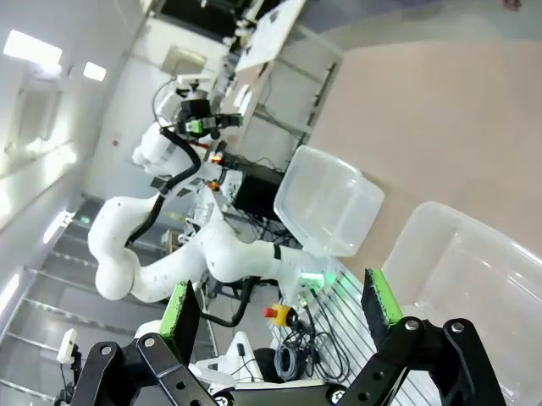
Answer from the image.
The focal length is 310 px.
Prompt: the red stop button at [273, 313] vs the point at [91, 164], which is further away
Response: the point at [91, 164]

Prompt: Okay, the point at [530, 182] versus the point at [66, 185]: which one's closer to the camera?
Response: the point at [530, 182]

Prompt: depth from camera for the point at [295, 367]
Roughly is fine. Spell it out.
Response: eighty-nine centimetres

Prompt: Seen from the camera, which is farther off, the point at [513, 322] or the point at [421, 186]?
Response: the point at [421, 186]

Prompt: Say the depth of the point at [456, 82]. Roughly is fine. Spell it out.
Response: fifty-two centimetres

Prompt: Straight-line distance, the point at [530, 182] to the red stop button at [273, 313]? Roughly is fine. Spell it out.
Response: ninety-one centimetres

